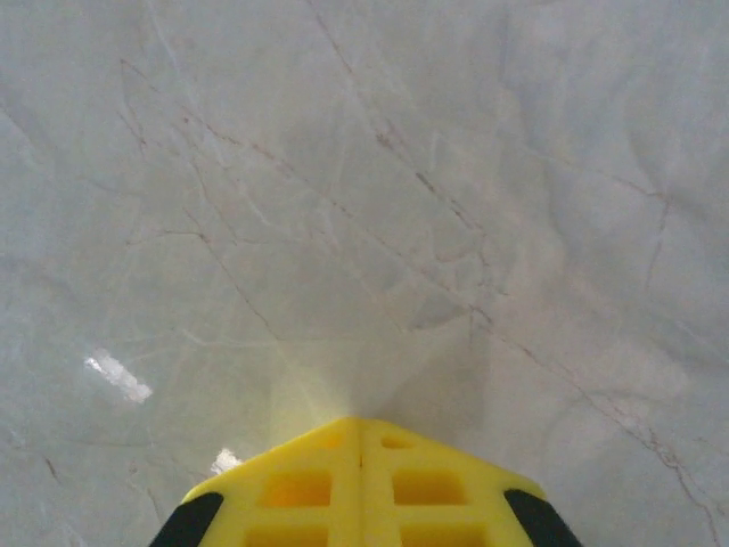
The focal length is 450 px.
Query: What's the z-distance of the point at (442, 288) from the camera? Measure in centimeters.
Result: 8.5 centimeters
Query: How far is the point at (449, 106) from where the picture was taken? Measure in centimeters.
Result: 7.8 centimeters
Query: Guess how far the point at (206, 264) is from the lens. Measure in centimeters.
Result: 8.5 centimeters
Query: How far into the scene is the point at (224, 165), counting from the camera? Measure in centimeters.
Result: 8.1 centimeters
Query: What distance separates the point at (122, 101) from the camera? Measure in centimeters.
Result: 7.8 centimeters
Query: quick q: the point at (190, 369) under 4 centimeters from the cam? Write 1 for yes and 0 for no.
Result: 0
